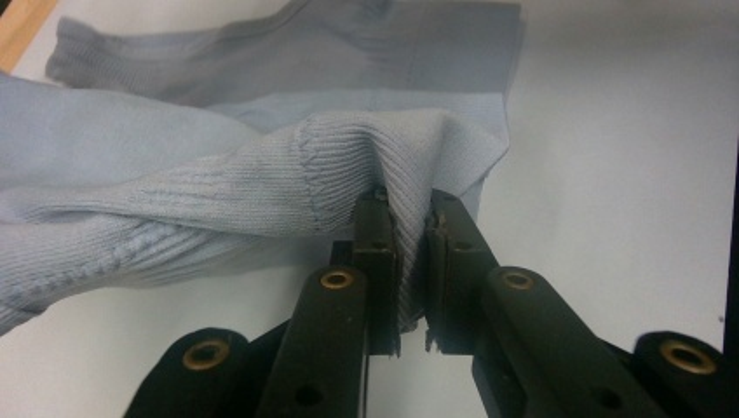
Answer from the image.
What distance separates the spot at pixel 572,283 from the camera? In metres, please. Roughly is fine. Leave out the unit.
0.18
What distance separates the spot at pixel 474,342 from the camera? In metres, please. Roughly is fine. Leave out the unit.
0.08
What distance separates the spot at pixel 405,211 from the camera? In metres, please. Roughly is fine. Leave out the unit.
0.10
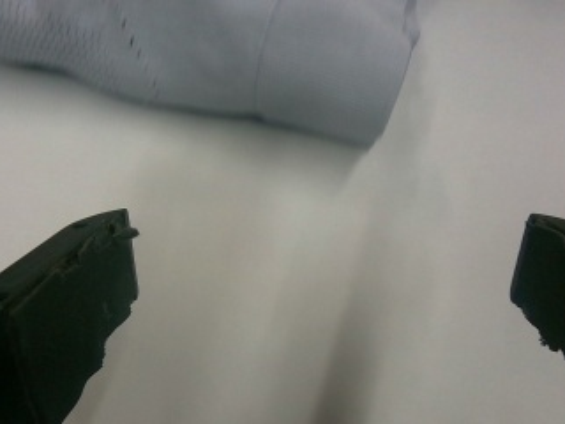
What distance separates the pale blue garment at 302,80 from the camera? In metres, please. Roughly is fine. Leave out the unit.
0.17
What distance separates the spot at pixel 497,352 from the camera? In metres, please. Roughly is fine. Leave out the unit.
0.15
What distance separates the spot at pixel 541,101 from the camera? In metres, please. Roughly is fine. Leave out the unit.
0.19
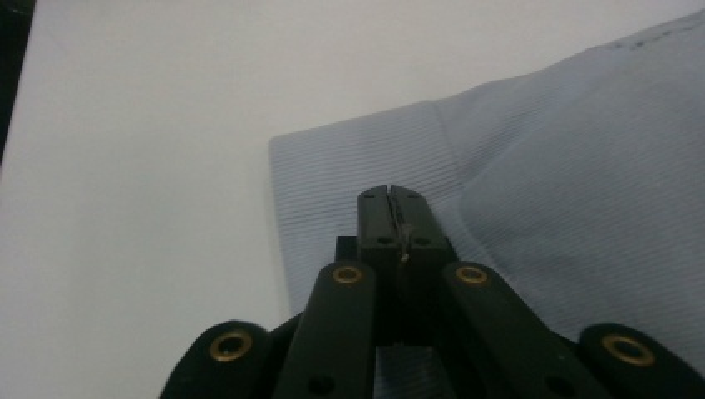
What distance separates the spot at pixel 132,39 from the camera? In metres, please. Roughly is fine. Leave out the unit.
0.17
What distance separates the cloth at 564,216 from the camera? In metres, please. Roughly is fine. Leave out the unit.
0.09
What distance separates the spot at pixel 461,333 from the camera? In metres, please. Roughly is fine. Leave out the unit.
0.06
